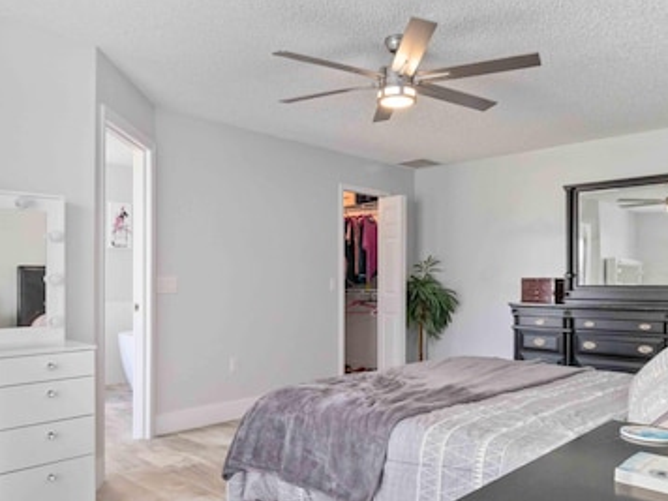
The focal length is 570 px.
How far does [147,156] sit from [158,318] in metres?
1.17

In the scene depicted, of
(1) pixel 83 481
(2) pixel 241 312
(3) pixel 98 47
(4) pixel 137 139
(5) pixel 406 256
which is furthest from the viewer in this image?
(5) pixel 406 256

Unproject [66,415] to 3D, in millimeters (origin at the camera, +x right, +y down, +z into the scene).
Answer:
(-1206, 745, 2486)

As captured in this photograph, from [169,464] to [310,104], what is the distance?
8.67 ft

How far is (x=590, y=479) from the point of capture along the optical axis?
3.11 ft

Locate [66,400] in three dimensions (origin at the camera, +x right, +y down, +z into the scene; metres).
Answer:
(-1.21, 0.68, 2.50)

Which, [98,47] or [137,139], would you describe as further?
[137,139]

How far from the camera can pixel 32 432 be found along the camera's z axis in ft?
7.78

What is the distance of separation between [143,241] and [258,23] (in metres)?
1.87

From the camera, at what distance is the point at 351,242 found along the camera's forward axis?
22.7 feet

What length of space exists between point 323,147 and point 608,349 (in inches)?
121

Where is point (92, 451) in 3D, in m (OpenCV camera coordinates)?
(-1.13, 0.94, 2.57)

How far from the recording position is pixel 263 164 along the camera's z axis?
200 inches

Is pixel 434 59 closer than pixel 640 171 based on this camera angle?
Yes

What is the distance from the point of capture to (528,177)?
5709mm

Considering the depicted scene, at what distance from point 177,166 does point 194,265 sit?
2.52ft

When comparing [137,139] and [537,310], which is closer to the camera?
[137,139]

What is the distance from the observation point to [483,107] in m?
3.23

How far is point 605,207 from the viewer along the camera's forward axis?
5.22 m

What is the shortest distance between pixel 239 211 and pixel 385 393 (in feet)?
8.79

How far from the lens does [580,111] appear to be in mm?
4426

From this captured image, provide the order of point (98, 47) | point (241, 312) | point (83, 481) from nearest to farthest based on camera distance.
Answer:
point (83, 481) → point (98, 47) → point (241, 312)

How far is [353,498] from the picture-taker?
2.15m
